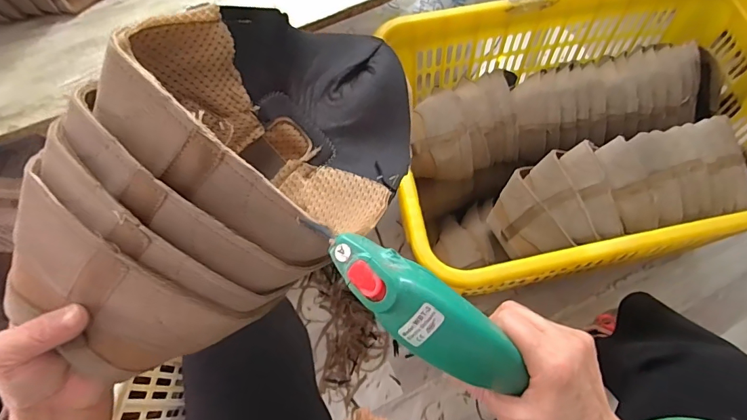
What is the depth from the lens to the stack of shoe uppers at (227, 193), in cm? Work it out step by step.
Opposite edges: (25, 171), (406, 171)
Real size across the line of sight ~ 26.5 cm
Size in the image = 406 - 25 = 381 px
Focal length ~ 430 px
Depth = focal length * real size / size in the image = 430 * 26.5 / 381 = 29.9 cm
